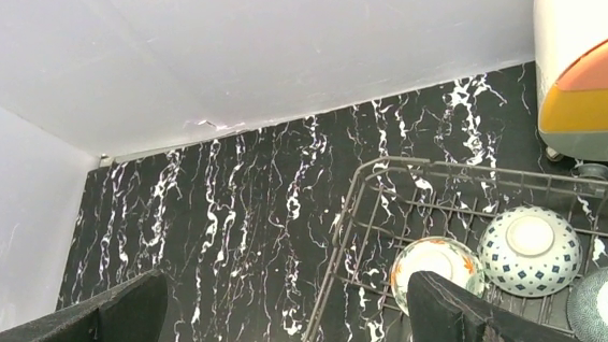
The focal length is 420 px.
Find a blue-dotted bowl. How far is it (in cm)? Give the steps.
Location: (530, 247)
Opposite edges: (515, 207), (544, 295)
Size in pixels = sqrt((544 - 515)^2 + (295 - 207)^2) = 93 px
Actual size: about 10.9 cm
Distance from the camera = focal length * actual size / size in pixels = 420 * 10.9 / 93 = 49.2 cm
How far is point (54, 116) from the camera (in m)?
0.876
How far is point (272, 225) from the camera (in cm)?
72.9
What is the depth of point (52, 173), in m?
0.937
